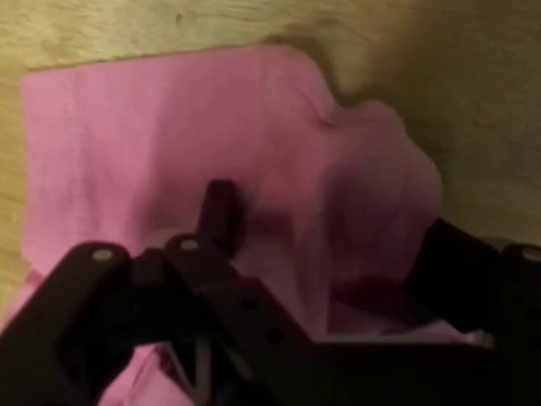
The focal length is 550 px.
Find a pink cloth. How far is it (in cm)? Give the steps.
Pixel: (156, 125)
Opposite edges: (28, 174), (440, 200)
Size in the image = sqrt((440 - 28)**2 + (200 - 174)**2) = 413 px
Real size ~ 11.9 cm
Depth = focal length * real size / size in the image = 550 * 11.9 / 413 = 15.8 cm
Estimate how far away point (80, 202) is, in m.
0.169
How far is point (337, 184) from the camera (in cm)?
14.1
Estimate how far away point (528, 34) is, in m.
0.140
